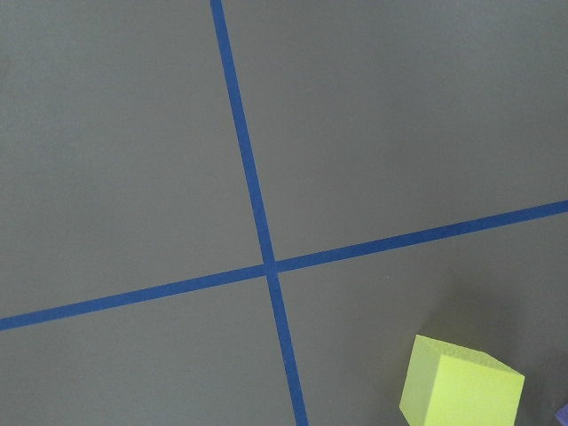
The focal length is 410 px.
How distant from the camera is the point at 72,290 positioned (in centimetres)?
35.8

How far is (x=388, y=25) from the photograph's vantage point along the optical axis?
0.36 metres

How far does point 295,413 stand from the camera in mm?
350

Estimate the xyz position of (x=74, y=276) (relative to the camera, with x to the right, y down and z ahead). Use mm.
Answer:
(-183, 54, 358)

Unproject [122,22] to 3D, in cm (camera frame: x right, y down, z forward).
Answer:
(-14.3, -17.0, 36.4)

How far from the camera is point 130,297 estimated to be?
356 millimetres

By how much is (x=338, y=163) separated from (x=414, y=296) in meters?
0.13

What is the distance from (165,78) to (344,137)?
16.5cm

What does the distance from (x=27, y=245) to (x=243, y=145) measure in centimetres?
20.9

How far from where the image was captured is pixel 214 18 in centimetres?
36.3

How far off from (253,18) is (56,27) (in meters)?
0.18

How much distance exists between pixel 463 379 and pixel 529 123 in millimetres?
222

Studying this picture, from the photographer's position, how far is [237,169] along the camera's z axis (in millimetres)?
358

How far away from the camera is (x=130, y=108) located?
1.187 feet

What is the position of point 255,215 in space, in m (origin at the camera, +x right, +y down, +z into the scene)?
(-0.025, 0.000, 0.356)

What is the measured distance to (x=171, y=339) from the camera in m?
0.35

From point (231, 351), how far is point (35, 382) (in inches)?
6.80

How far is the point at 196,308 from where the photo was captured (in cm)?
35.5
